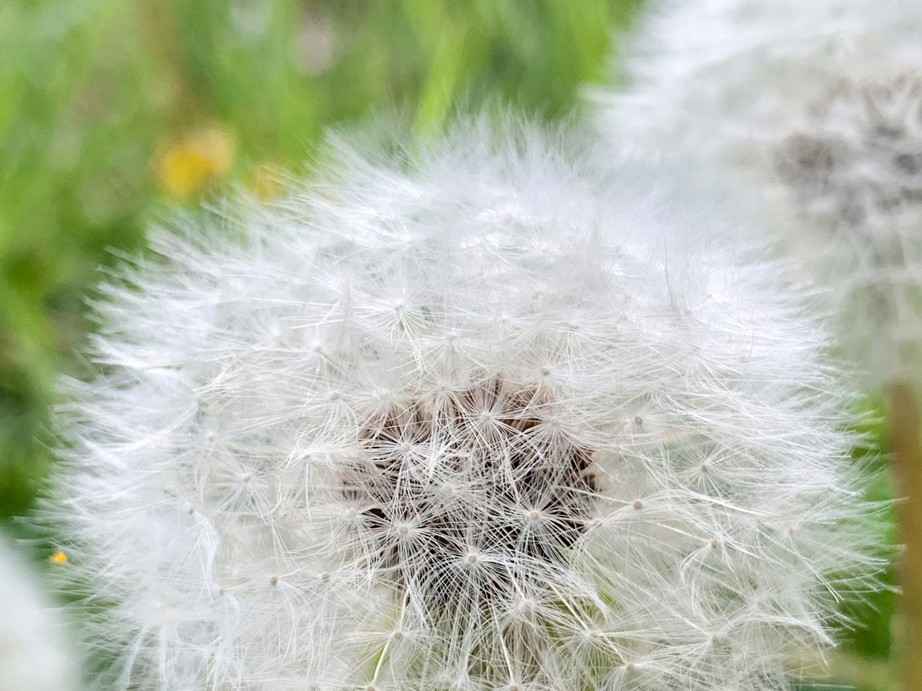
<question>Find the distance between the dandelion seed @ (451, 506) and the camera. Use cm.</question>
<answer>10.8 centimeters</answer>
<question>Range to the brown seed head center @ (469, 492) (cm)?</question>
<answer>10.7 centimeters</answer>
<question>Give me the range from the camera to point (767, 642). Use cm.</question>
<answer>10.9 centimeters</answer>
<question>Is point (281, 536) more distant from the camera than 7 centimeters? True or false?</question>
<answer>True</answer>
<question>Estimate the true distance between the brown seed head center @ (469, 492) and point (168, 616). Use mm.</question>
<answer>23 millimeters</answer>
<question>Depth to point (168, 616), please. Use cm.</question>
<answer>11.2 centimeters</answer>
